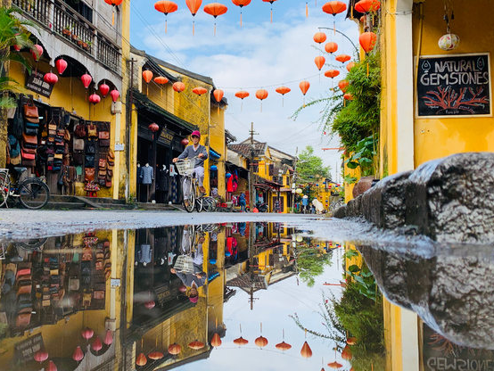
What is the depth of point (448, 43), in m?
5.922
